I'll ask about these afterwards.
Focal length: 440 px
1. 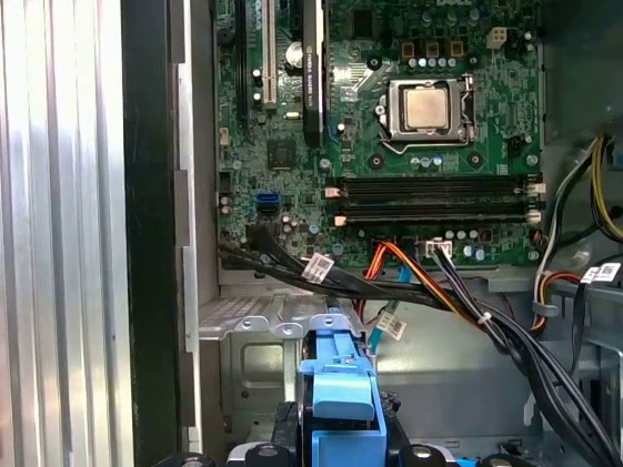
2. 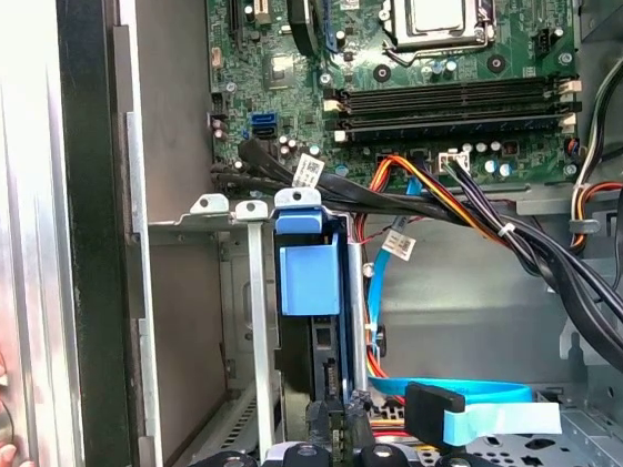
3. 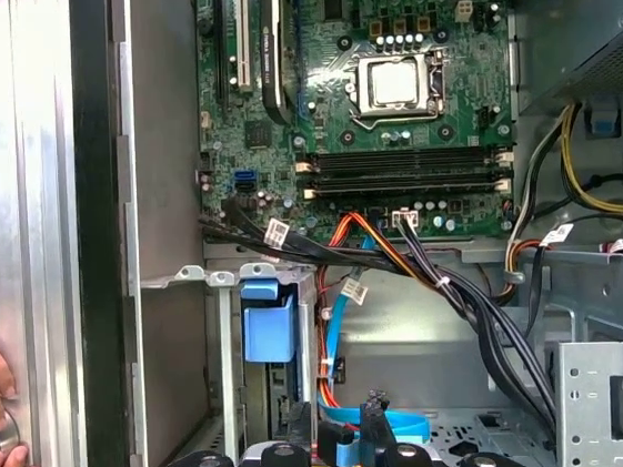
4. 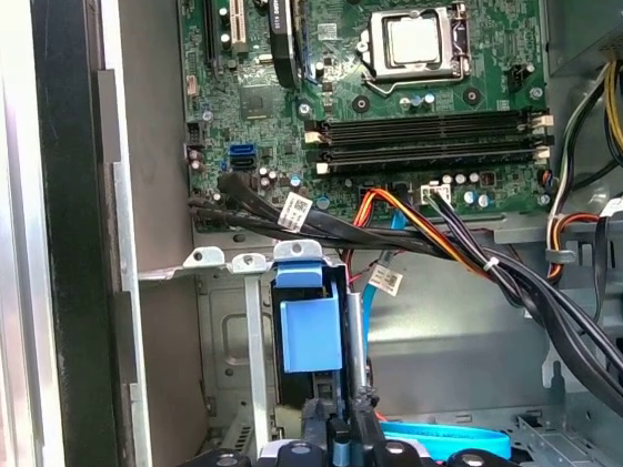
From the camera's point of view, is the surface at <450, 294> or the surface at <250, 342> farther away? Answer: surface at <450, 294>
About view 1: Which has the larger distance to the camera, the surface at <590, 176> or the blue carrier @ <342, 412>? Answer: surface at <590, 176>
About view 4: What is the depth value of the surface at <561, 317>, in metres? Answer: 0.210
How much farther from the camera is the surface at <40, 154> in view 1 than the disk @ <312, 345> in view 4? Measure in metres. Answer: 0.190
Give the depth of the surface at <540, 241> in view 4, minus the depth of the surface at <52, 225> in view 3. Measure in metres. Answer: -0.089
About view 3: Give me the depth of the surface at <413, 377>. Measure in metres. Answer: 0.357
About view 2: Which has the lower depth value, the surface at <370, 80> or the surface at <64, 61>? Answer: surface at <64, 61>
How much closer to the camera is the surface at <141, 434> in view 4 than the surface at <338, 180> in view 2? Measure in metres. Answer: 0.086
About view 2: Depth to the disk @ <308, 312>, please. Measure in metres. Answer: 0.165
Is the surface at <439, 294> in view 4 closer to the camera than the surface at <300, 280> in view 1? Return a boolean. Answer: false
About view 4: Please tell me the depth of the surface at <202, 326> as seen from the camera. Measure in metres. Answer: 0.311
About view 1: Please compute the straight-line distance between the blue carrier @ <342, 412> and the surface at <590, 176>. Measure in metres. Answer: 0.313
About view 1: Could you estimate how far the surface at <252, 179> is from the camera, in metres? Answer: 0.329
